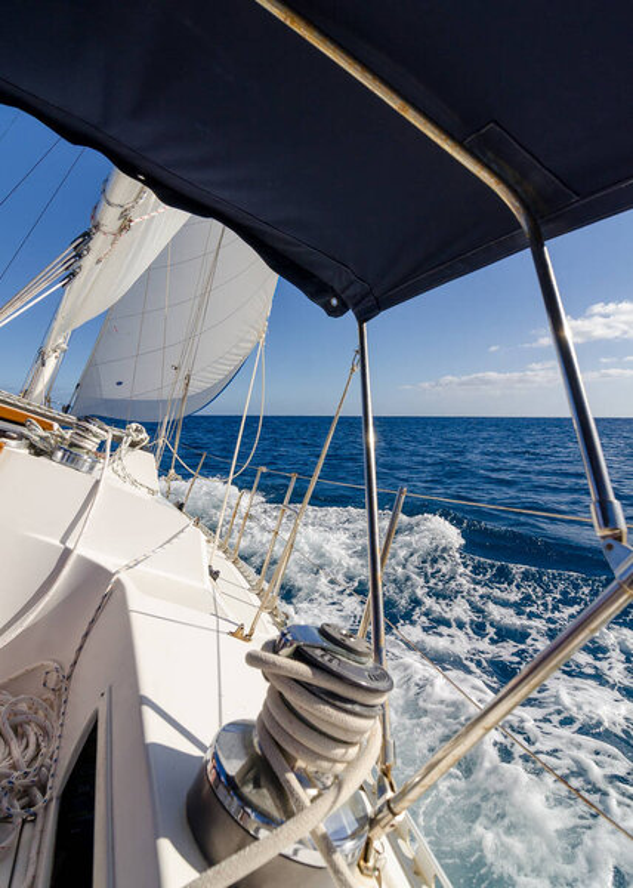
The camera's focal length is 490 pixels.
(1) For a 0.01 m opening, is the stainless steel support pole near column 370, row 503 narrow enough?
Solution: No
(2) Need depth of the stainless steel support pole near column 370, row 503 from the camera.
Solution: 1.61 m
